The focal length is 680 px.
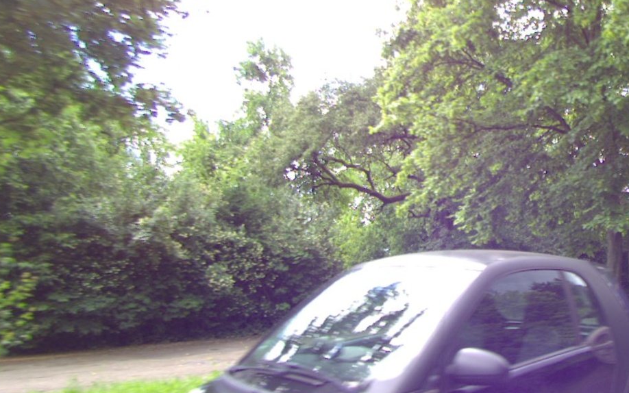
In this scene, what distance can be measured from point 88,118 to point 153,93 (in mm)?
663

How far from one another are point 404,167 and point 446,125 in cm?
153

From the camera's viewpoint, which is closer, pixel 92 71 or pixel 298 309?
pixel 298 309

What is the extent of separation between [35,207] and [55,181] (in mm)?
953

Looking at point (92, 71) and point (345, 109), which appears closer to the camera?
point (92, 71)

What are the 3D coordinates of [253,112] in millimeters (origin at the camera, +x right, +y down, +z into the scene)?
(-2073, -2905, 25902)

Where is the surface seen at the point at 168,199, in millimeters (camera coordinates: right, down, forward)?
(-3104, 103, 15901)

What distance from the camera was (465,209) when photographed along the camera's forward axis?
1217cm

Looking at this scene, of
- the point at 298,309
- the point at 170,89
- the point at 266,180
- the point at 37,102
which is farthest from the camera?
the point at 266,180

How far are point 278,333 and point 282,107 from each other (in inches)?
800

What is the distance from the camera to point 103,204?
13.2 meters

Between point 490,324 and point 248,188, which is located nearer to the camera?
point 490,324

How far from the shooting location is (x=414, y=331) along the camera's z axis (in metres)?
4.20

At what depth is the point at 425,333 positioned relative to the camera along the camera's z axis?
4.29 m

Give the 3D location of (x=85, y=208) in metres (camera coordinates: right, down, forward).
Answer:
(-4.06, 0.25, 13.47)

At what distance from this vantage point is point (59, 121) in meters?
6.59

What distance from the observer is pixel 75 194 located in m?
14.8

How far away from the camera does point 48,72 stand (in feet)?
21.7

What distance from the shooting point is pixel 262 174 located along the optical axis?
18.7m

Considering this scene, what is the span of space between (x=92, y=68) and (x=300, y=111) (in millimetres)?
13537

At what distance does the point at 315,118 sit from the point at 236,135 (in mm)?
7045

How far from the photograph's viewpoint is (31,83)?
7.16m

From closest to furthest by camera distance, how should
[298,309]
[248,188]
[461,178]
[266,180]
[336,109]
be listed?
1. [298,309]
2. [461,178]
3. [248,188]
4. [336,109]
5. [266,180]
